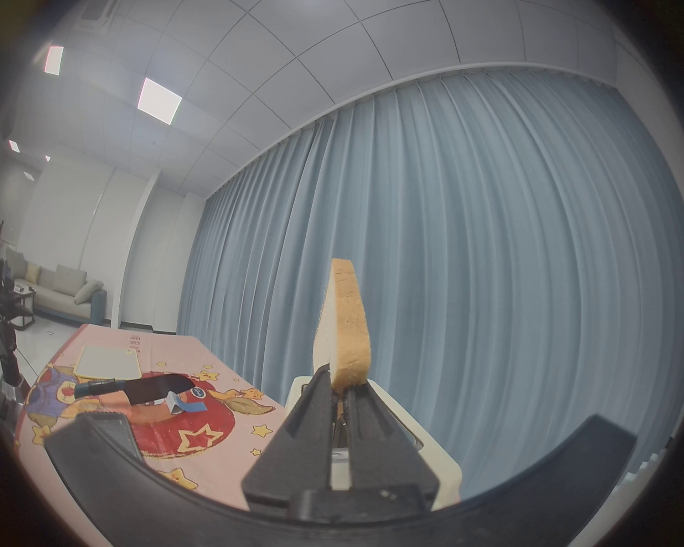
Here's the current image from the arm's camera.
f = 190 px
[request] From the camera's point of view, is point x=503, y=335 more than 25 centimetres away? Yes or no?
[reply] yes
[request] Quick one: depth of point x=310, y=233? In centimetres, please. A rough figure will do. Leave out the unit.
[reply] 113
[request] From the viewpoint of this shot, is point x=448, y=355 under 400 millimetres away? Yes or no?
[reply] no
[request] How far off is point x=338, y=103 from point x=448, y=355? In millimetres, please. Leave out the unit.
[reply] 2063
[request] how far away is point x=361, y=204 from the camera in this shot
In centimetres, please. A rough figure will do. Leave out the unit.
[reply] 100
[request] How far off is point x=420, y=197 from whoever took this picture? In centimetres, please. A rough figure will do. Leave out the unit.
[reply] 84
